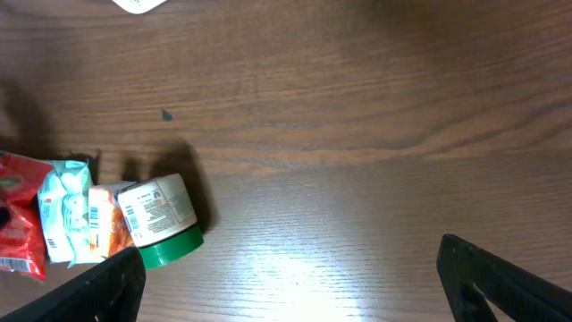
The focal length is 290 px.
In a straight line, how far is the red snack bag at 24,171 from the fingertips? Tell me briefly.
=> 39 centimeters from the fingertips.
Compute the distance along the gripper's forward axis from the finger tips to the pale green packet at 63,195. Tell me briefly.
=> Estimated 22 centimeters.
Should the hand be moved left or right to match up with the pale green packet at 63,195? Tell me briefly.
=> Left, judging by the image.
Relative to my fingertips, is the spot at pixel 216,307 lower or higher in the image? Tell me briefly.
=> In the image, the spot at pixel 216,307 appears lower than the fingertips.
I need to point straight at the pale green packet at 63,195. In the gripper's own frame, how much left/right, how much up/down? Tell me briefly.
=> Move 26 centimeters left and 11 centimeters down.
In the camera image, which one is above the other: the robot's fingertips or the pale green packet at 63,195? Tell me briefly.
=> In the camera image, the pale green packet at 63,195 is above the robot's fingertips.
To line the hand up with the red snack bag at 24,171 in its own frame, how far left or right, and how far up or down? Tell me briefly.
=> You'd move 31 centimeters left and 8 centimeters down.
